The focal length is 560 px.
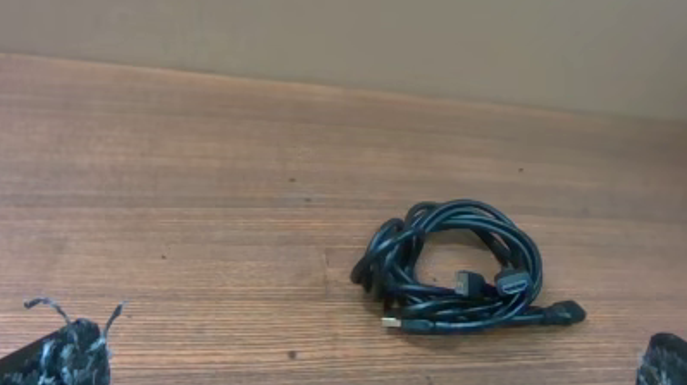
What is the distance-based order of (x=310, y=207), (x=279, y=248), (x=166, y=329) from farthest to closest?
(x=310, y=207), (x=279, y=248), (x=166, y=329)

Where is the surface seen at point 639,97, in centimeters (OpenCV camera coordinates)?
(38.7, -12.5, 69.6)

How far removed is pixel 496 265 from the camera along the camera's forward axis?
40.7cm

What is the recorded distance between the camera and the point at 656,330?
37.7cm

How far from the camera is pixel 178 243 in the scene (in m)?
0.38

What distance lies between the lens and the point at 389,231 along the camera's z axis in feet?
1.22

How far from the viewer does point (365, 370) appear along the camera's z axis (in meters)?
0.31

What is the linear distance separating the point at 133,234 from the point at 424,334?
198 mm

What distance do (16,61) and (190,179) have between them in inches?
10.22

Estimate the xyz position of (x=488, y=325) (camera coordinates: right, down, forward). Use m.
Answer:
(0.087, 0.079, 0.334)

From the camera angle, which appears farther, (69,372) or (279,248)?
(279,248)

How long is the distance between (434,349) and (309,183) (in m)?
0.18

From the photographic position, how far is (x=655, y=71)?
67.6 centimetres

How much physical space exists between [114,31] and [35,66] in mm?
80

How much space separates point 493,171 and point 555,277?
0.481 feet

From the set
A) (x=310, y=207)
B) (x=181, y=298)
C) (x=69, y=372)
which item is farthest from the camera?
(x=310, y=207)

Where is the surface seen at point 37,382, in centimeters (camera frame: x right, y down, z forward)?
(-4.2, 2.6, 8.0)

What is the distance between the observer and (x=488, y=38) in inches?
24.59

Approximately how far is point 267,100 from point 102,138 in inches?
6.56

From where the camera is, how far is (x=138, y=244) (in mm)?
369

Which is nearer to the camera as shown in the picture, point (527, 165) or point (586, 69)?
point (527, 165)

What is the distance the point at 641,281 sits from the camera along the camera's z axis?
0.42 metres

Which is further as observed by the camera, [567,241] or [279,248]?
[567,241]
